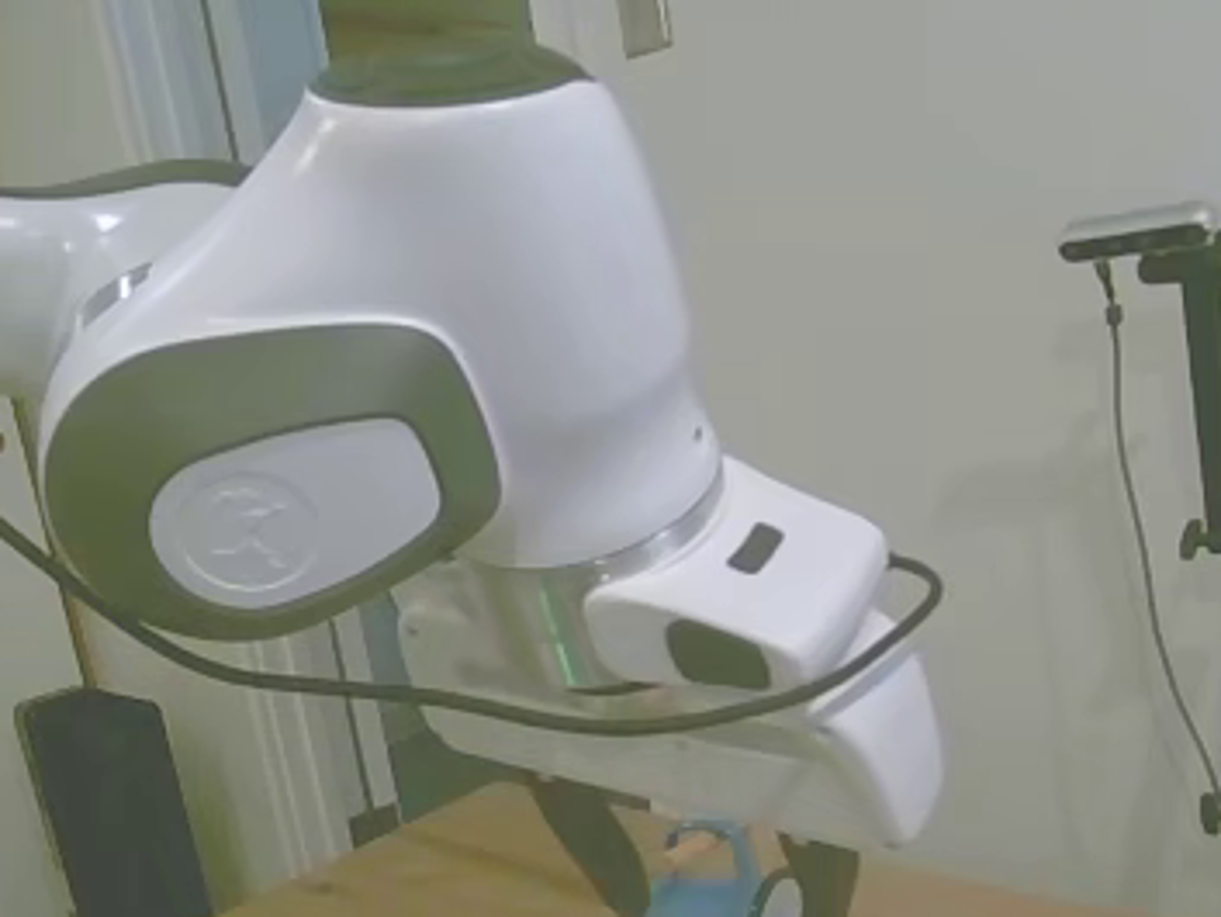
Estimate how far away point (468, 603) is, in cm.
47.0
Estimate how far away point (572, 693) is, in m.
0.474
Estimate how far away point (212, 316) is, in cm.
32.9
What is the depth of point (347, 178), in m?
0.327
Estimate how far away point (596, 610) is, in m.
0.399
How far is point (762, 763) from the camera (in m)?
0.445
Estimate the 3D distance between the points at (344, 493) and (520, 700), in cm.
16.3
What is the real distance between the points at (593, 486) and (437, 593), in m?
0.119
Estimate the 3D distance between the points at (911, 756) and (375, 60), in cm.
24.9
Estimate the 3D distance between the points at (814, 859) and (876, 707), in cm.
9.1
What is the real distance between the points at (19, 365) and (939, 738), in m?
0.312
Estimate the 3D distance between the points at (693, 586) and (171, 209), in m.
0.189
